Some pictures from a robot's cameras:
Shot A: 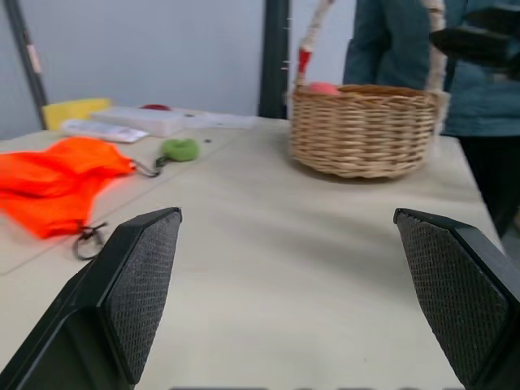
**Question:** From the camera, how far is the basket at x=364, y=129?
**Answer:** It's about 38.5 cm away.

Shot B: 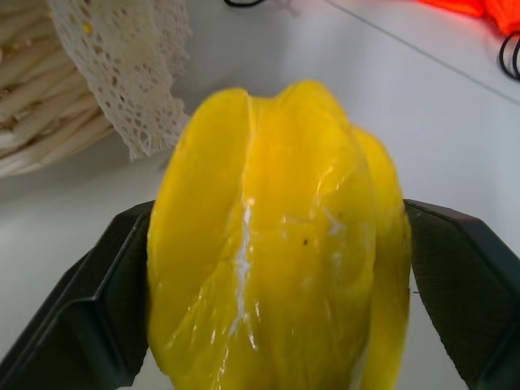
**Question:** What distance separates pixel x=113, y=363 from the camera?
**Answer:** 6.0 cm, roughly.

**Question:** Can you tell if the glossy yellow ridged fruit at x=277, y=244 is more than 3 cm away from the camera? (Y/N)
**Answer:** Y

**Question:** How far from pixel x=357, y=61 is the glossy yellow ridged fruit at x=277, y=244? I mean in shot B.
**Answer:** The distance is about 17.8 cm.

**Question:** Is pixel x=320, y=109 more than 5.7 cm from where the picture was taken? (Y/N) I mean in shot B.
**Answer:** Y

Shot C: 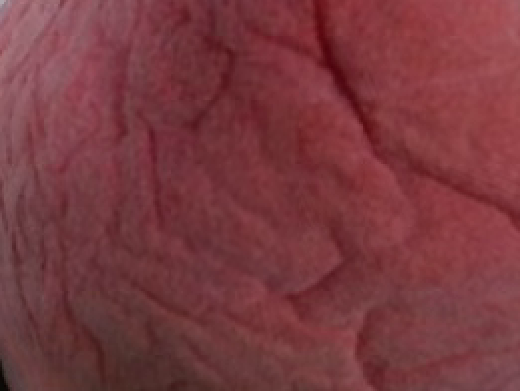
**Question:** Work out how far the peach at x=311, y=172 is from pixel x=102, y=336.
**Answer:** Roughly 1.9 cm.

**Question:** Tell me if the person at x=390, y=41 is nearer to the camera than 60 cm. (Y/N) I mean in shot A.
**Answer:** N

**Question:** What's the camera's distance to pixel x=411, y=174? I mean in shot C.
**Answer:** 5.6 cm.

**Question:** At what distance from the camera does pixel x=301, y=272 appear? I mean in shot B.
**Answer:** Pixel x=301, y=272 sits about 6.0 cm away.

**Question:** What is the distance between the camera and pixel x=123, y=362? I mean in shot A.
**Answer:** 6.3 cm, roughly.

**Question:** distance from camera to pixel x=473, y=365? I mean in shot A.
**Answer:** Around 6.5 cm.

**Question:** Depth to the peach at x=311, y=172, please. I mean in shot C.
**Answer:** The peach at x=311, y=172 sits about 5.5 cm away.

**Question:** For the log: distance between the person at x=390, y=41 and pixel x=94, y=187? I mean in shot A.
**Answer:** It comes to 71.6 cm.

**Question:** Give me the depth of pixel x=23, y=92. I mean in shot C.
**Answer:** The depth is 6.1 cm.

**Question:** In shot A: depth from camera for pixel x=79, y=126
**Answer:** Maybe 59.8 cm.

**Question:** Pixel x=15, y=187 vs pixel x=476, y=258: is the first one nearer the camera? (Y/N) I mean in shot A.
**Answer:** N

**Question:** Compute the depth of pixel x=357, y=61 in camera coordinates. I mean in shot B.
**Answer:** It's roughly 20.0 cm from the lens.

